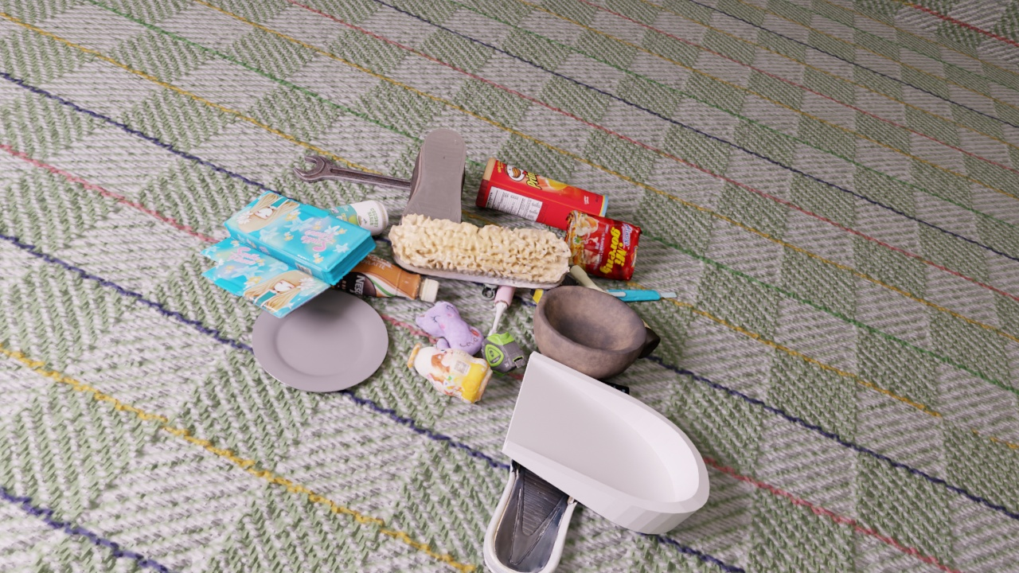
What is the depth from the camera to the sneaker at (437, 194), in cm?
117.3
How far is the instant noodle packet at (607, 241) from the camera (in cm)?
120.5
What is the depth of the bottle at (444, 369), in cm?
97.2
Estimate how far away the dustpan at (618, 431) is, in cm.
90.9
